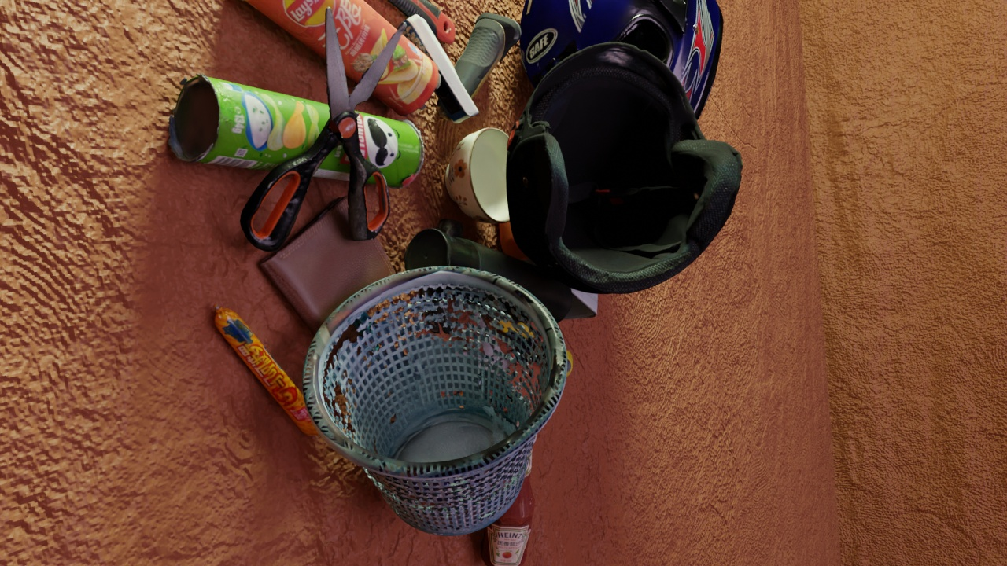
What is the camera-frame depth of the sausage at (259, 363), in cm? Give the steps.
Edge pixels: (215, 309), (317, 432)
Physical size across the line of sight: about 14.2 cm
Size in the image = sqrt((317 - 215)^2 + (432 - 309)^2) = 160 px
Focal length: about 720 px
Distance from the camera = focal length * physical size / size in the image = 720 * 14.2 / 160 = 63.9 cm
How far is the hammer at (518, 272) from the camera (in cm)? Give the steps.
Edge pixels: (406, 247), (591, 308)
Physical size across the line of sight: about 25.0 cm
Size in the image = sqrt((591 - 406)^2 + (308 - 247)^2) = 195 px
Distance from the camera = focal length * physical size / size in the image = 720 * 25.0 / 195 = 92.3 cm
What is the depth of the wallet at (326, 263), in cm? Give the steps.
Edge pixels: (291, 306), (377, 239)
Physical size across the line of sight: about 10.5 cm
Size in the image = sqrt((377 - 291)^2 + (306 - 239)^2) = 109 px
Distance from the camera = focal length * physical size / size in the image = 720 * 10.5 / 109 = 69.4 cm
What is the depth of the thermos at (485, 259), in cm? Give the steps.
Edge pixels: (407, 244), (574, 299)
Physical size across the line of sight: about 20.0 cm
Size in the image = sqrt((574 - 407)^2 + (299 - 244)^2) = 176 px
Distance from the camera = focal length * physical size / size in the image = 720 * 20.0 / 176 = 81.8 cm
